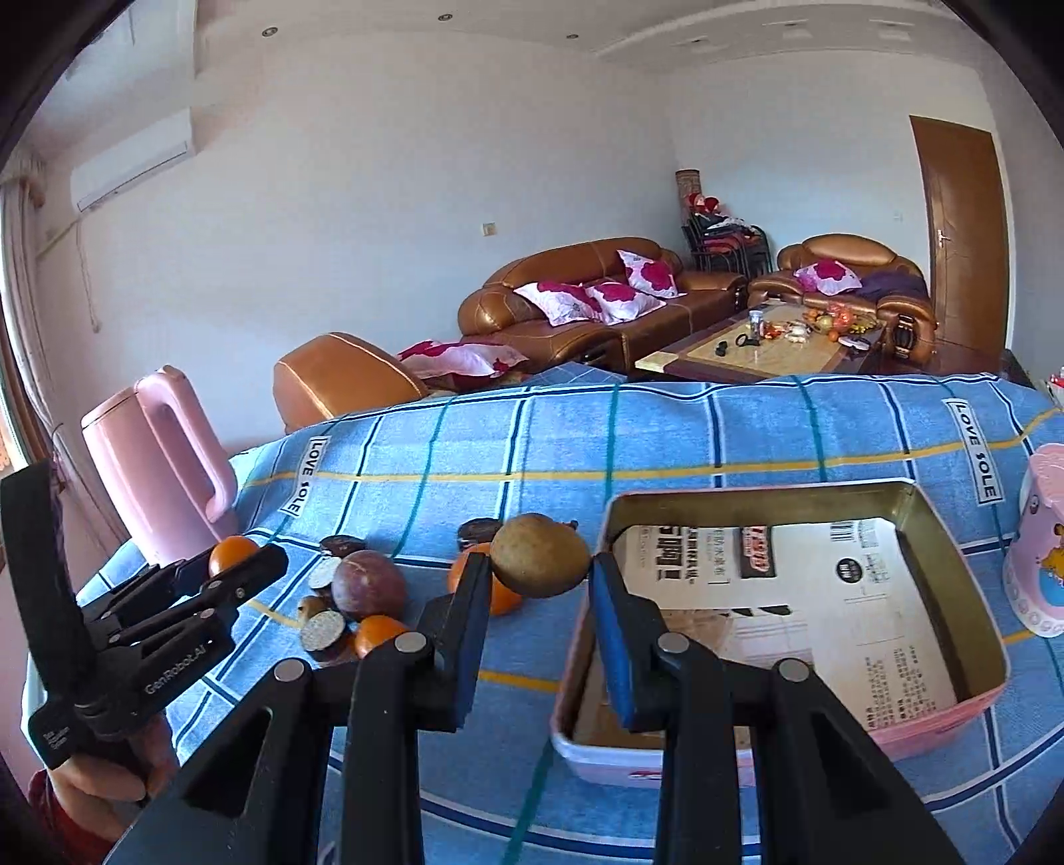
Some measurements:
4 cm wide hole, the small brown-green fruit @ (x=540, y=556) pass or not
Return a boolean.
True
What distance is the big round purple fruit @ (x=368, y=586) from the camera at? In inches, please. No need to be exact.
~9 in.
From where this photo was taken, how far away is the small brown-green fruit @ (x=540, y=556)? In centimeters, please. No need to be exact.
~11 cm.
